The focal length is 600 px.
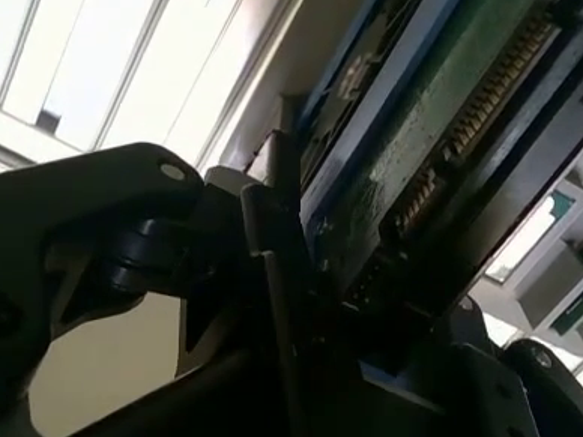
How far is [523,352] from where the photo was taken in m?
0.115

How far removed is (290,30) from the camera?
8.53 inches

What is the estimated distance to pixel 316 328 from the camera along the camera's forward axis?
0.293 feet

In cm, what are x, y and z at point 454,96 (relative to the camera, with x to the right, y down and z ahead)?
(2.9, -2.1, 10.4)

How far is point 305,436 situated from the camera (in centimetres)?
7.0

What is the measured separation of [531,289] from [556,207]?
0.042m

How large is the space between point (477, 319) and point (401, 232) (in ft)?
0.098

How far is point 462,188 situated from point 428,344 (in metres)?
0.032

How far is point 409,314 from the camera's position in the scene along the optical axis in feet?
0.360

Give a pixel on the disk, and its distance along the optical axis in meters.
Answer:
[478,89], 0.099 meters

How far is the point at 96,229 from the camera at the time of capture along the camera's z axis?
9.5 cm

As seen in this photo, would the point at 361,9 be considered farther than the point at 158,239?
Yes

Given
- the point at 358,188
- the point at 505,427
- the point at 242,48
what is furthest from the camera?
the point at 242,48

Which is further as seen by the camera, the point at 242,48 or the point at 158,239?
the point at 242,48

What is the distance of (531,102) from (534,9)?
1.4cm

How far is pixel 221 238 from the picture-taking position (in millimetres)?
111

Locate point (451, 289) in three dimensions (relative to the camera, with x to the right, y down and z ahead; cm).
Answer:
(2.9, 1.3, 10.6)

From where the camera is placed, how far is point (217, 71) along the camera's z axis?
0.761 ft
